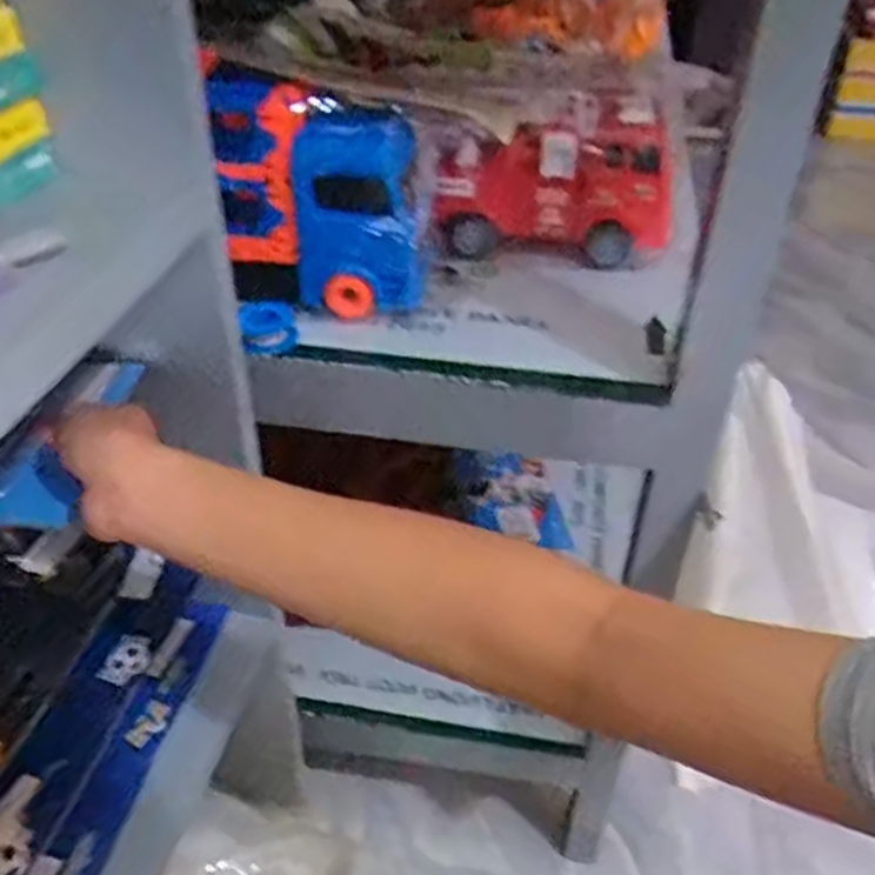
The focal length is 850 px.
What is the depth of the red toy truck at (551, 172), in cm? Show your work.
Edge pixels: (435, 182), (672, 182)
Physical size ≈ 20.1 cm
Apparent size = 672 - 435 = 237 px
Depth = focal length × physical size / apparent size = 850 × 20.1 / 237 = 72.1 cm
